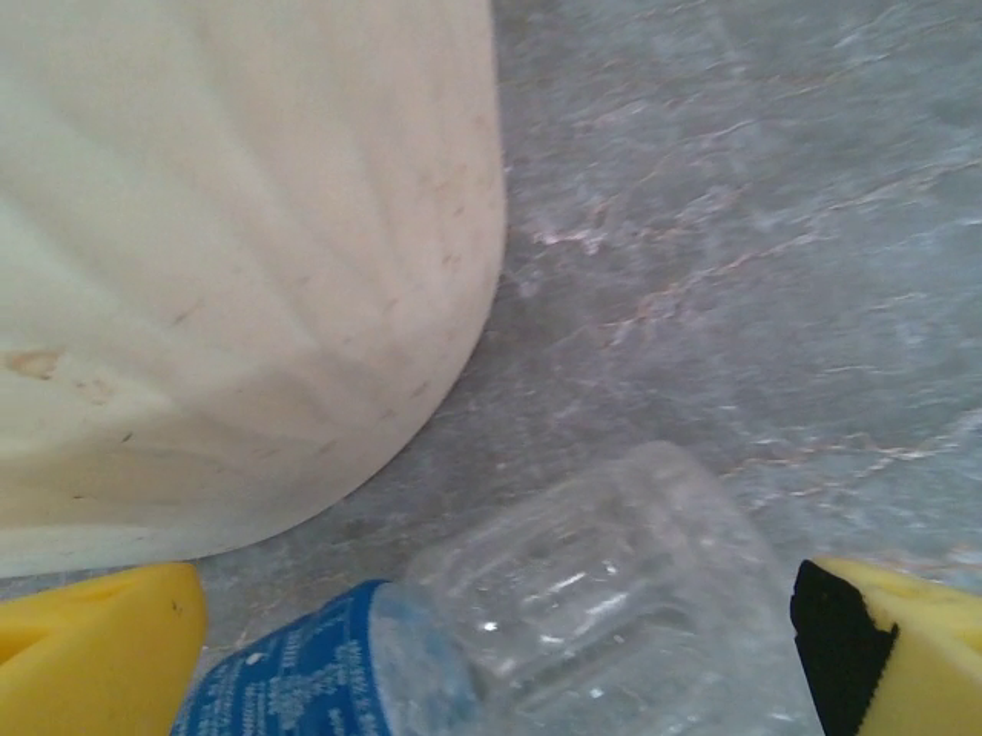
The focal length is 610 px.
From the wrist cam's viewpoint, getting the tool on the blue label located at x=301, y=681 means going down.
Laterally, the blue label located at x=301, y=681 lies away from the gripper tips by three centimetres to the left.
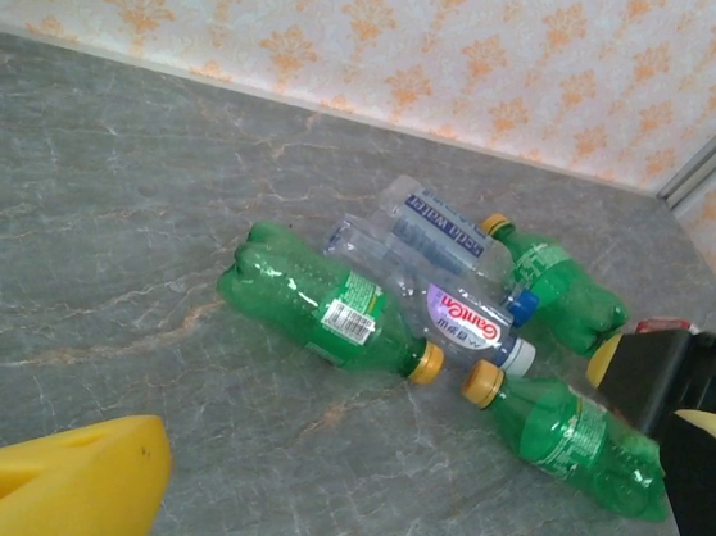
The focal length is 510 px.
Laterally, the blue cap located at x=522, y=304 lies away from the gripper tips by nine centimetres to the right.
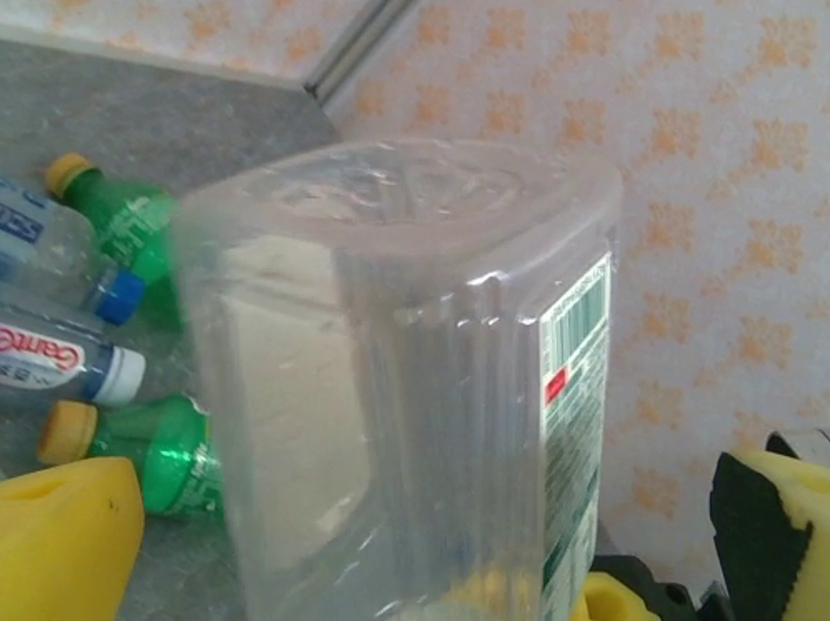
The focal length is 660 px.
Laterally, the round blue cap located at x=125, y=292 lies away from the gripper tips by eighteen centimetres to the left.
